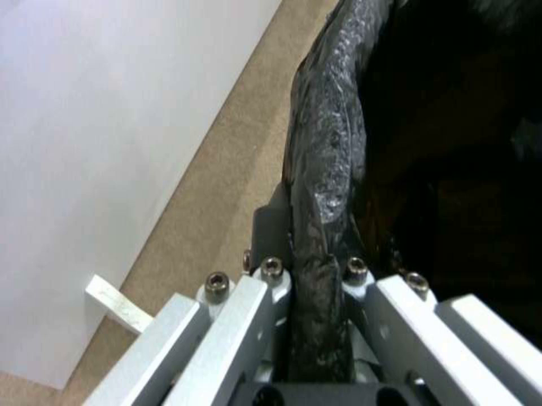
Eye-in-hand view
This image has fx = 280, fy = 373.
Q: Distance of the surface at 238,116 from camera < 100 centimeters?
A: Yes
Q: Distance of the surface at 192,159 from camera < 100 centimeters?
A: Yes
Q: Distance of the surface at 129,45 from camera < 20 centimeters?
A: No
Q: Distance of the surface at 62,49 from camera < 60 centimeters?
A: Yes
